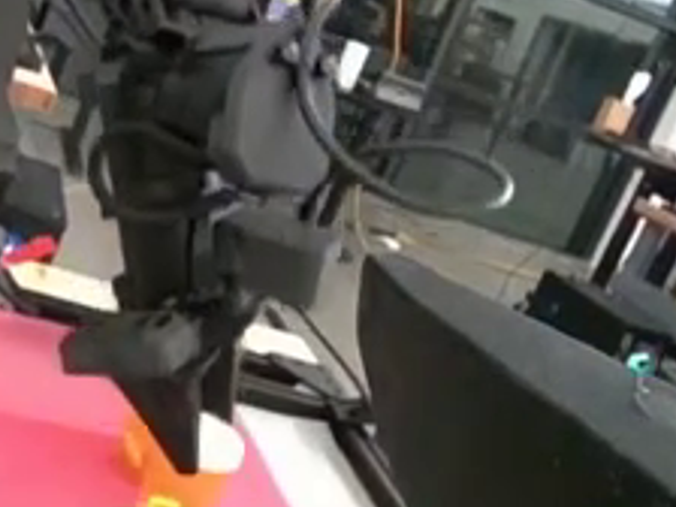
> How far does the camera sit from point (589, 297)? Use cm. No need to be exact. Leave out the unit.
373
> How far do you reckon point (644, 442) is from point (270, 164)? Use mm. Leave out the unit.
363
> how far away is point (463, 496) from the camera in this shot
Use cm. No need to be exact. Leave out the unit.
9
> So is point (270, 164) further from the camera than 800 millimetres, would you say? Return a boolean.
False
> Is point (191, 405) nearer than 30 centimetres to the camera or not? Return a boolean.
False
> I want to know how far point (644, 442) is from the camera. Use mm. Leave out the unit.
73
